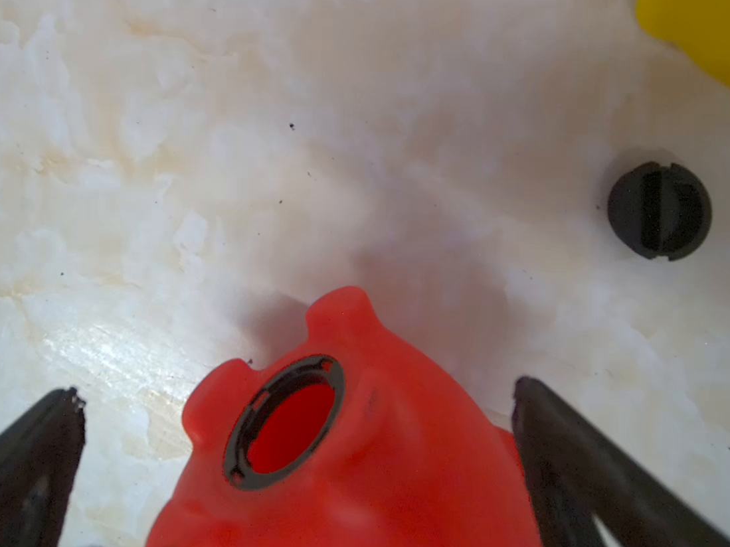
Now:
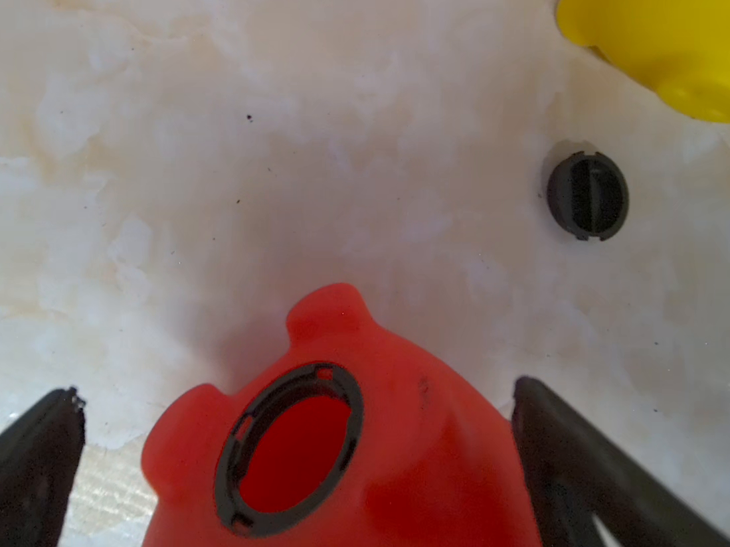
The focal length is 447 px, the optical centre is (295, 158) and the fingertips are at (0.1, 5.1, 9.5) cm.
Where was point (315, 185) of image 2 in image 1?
[352, 189]
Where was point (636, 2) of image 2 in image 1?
[710, 4]
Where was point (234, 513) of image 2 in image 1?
[234, 467]
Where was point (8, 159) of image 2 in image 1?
[99, 161]
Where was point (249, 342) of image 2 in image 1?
[284, 325]
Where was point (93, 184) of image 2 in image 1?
[161, 183]
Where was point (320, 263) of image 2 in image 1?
[353, 261]
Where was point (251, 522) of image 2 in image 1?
[243, 477]
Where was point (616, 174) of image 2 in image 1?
[697, 188]
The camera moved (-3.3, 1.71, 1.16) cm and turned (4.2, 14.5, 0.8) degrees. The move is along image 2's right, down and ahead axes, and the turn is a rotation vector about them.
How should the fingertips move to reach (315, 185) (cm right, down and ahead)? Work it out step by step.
In image 1: (352, 189)
Lens distortion: small
Without the rotation = (352, 189) rotated by (-4.2, -14.5, -0.8) degrees = (239, 222)
Parallax in x = 239 − 315 = -76 px
Pixels from centre = 239 − 295 = -56 px
Depth = (focal length × move right − pixels from centre × move ahead) ÷ parallax = (447 × (-3.3) − (-56) × 1.16) ÷ (-76) = (-1475.1 − (-64.96)) ÷ (-76) = -1410.14 ÷ (-76) = 18.6 cm
Right of the camera = (x − centre x) × depth ÷ focal length = (315 − 295) × 18.6 ÷ 447 = 0.8 cm
Down from the camera = (y − centre y) × depth ÷ focal length = (185 − 158) × 18.6 ÷ 447 = 1.1 cm
From the fingertips = (right, down, depth) − fingertips = (0.8, 1.1, 18.6) − (0.1, 5.1, 9.5) = (0.7, -4.0, 9.1) cm
Would the fingertips close on that exact spot? no
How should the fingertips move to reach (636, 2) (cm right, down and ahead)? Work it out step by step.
In image 1: (710, 4)
Lens distortion: small
Without the rotation = (710, 4) rotated by (-4.2, -14.5, -0.8) degrees = (529, 58)
Parallax in x = 529 − 636 = -107 px
Pixels from centre = 529 − 295 = 234 px
Depth = (focal length × move right − pixels from centre × move ahead) ÷ parallax = (447 × (-3.3) − 234 × 1.16) ÷ (-107) = (-1475.1 − 271.44) ÷ (-107) = -1746.54 ÷ (-107) = 16.3 cm
Right of the camera ≈ 12.5 cm
Down from the camera ≈ -5.3 cm
From the fingertips = (right, down, depth) − fingertips = (12.5, -5.3, 16.3) − (0.1, 5.1, 9.5) = (12.4, -10.4, 6.8) cm
Would the fingertips close on that exact spot? no
